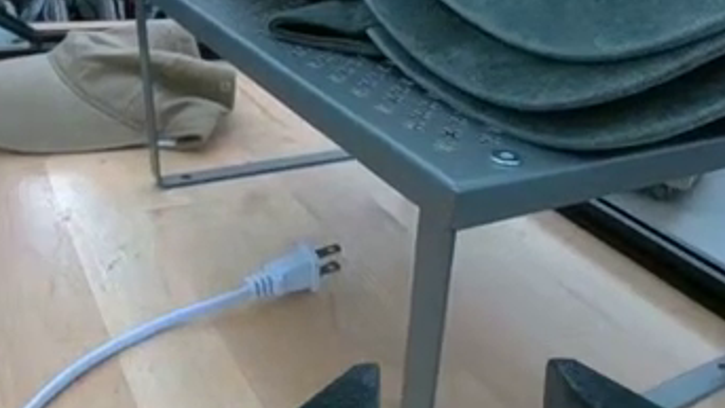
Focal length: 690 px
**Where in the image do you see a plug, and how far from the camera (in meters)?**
<307, 267>, 0.36 meters

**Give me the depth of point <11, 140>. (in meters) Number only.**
0.50

